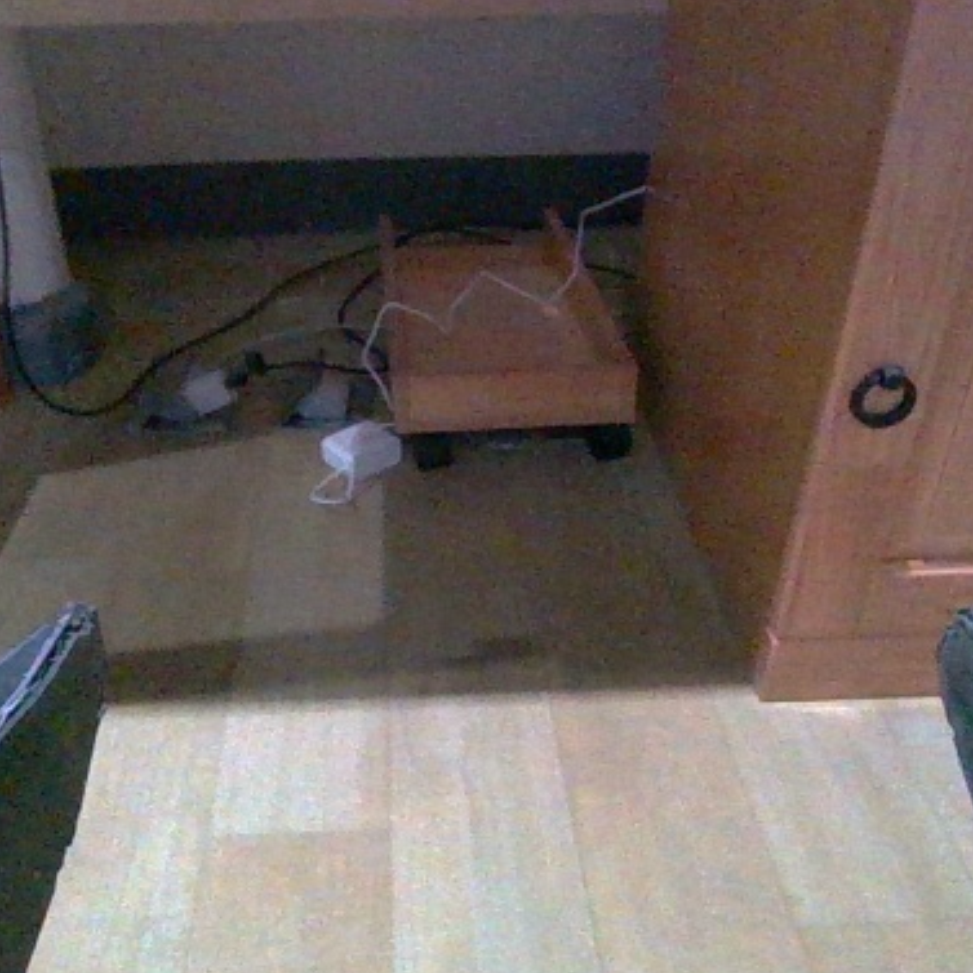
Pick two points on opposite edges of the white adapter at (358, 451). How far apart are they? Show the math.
True size ~ 7.1 cm
Opposite edges: (332, 464), (393, 436)
Size in the image = sqrt((393 - 332)**2 + (464 - 436)**2) = 67 px
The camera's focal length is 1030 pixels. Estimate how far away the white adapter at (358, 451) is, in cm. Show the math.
Depth = focal length * true size / size in the image = 1030 * 7.1 / 67 = 109.1 cm
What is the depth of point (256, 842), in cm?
70.2
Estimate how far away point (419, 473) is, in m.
1.066
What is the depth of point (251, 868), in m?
0.685
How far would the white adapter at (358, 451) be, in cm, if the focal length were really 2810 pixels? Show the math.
Depth = focal length * true size / size in the image = 2810 * 7.1 / 67 = 297.8 cm
